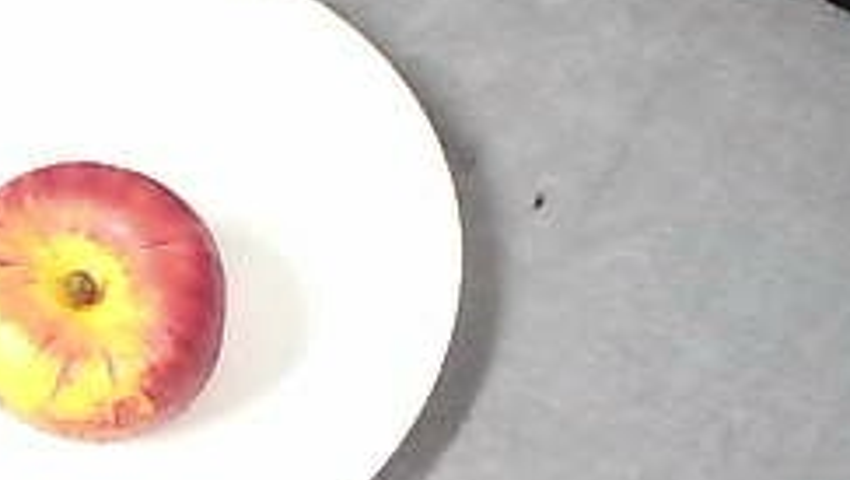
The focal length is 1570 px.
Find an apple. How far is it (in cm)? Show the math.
Position in the image: (85, 278)
Opposite edges: (85, 162), (85, 439)
Apparent size = 439 − 162 = 277 px
True size ≈ 7.0 cm
Distance = focal length × true size ÷ apparent size = 1570 × 7.0 ÷ 277 = 39.7 cm
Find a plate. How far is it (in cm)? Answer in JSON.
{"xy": [176, 68], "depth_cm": 48.1}
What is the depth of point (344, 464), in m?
0.430
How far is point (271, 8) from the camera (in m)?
0.465
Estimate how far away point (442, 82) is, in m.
0.480
